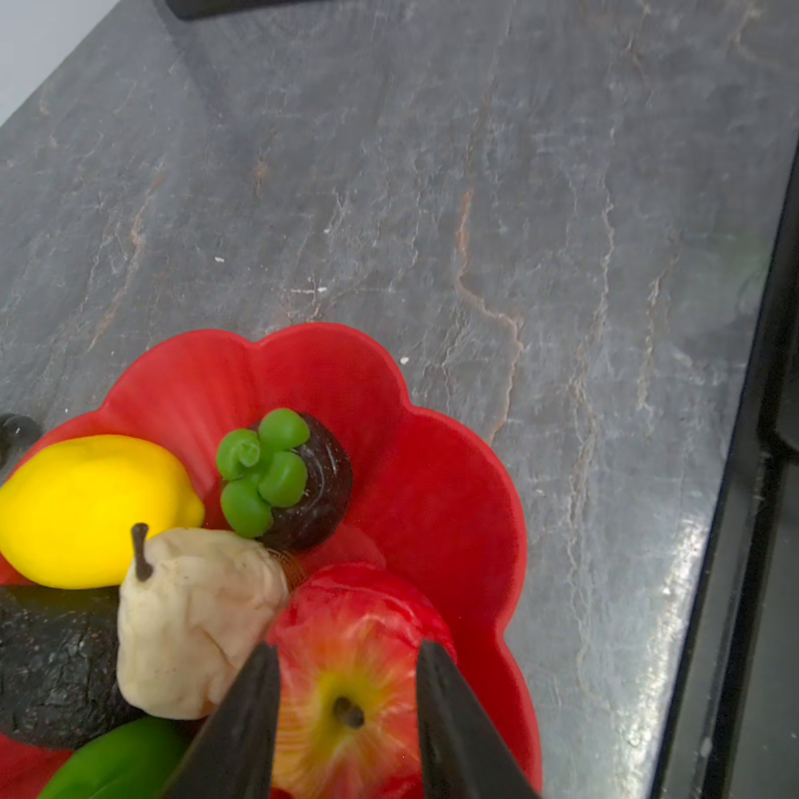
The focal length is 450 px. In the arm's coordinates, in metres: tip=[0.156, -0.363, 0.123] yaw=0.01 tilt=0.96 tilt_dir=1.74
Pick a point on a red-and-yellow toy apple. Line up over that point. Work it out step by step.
Red-and-yellow toy apple: at (357, 608)
Spot straight below the gripper: (376, 654)
Error right in the picture ≈ -0.006 m
Error up in the picture ≈ 0.011 m
Picture right, in the arm's axes = (cos(yaw), sin(yaw)) = (cos(0.01), sin(0.01)) = (1.000, 0.010)
Picture up, in the arm's axes = (-sin(yaw), cos(yaw)) = (-0.010, 1.000)
Move = error right × picture right + error up × picture up = -0.006 × (1.000, 0.010) + 0.011 × (-0.010, 1.000) = (-0.006, 0.011) m
New position = tip + move = (0.156, -0.363) + (-0.006, 0.011) = (0.150, -0.352) m
Length of the move = √((-0.006)² + 0.011²) = 0.013 m
Lined up before moving (within 0.02 m)? 0.013 < 0.02, so yes
